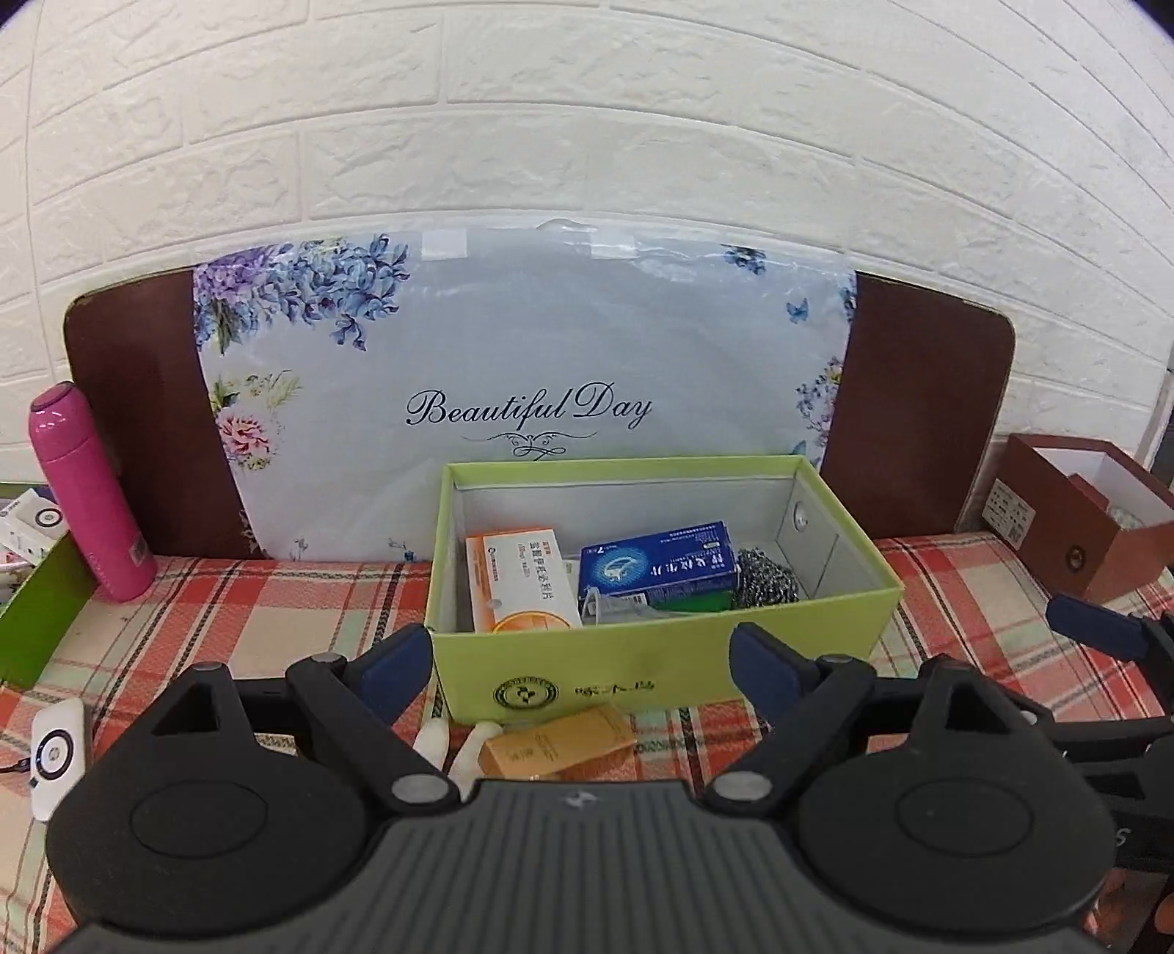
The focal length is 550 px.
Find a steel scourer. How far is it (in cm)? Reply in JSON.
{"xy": [767, 580], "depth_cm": 36.8}
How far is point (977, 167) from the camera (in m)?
0.310
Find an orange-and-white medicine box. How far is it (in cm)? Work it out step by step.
Location: (522, 580)
Edge pixels: (469, 586), (568, 577)
Span in the image = sqrt((568 - 469)^2 + (586 - 577)^2) = 99 px
Actual span ≈ 6.6 cm
Distance from the camera = focal length * actual span / span in the image = 550 * 6.6 / 99 = 36.7 cm
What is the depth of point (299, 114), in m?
0.263
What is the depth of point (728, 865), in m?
0.047
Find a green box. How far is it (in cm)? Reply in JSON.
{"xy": [661, 654], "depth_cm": 28.3}
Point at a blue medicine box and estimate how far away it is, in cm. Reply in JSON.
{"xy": [657, 566], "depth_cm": 37.5}
